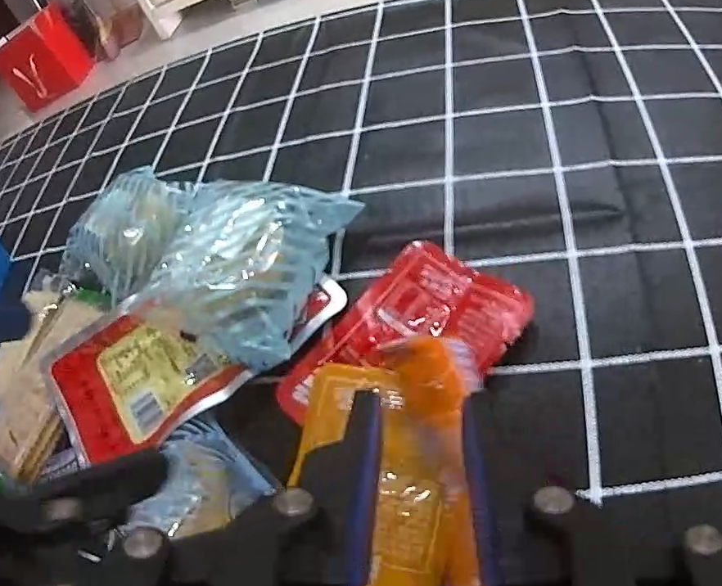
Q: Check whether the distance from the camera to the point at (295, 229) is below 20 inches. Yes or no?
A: Yes.
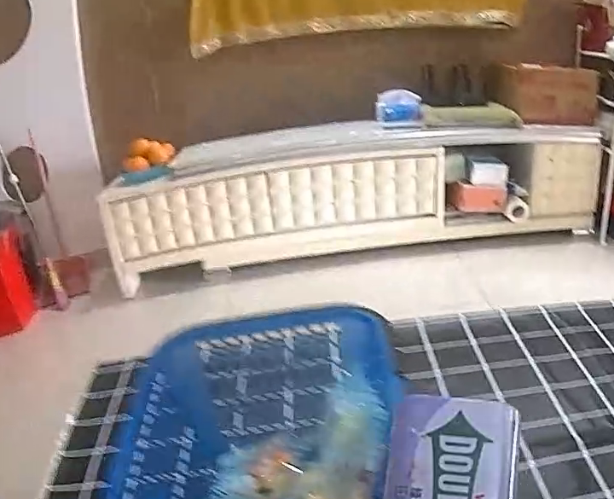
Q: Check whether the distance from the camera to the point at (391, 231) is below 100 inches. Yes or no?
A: Yes.
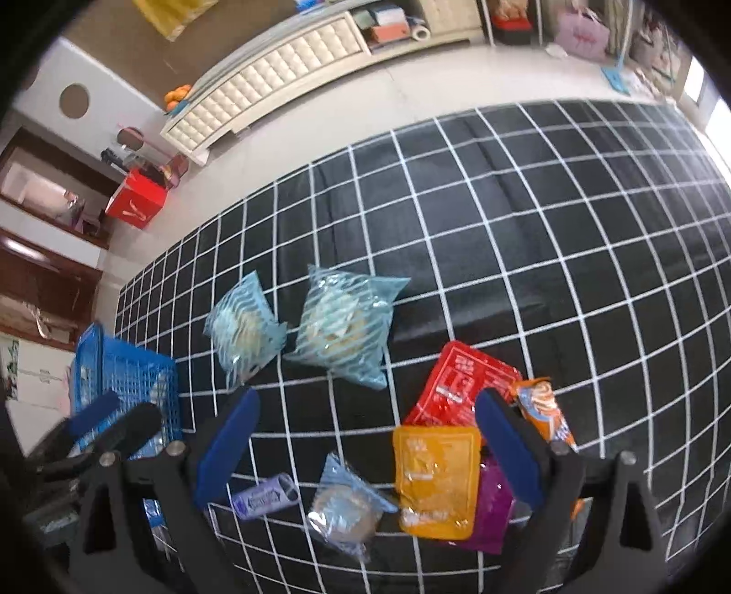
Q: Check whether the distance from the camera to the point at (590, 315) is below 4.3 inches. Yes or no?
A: No.
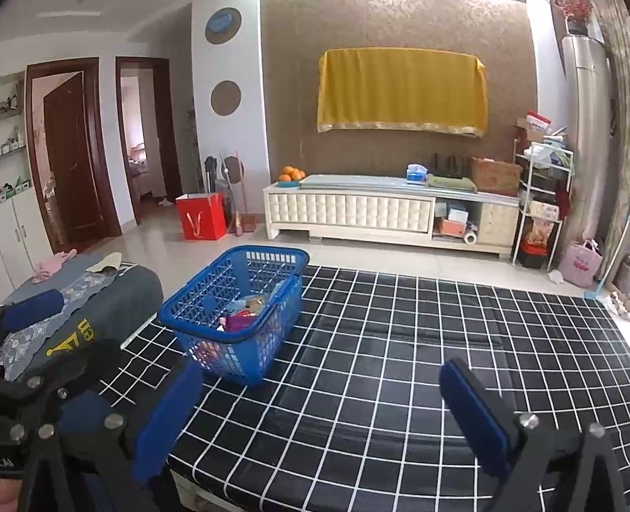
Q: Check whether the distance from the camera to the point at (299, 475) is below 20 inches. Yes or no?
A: Yes.
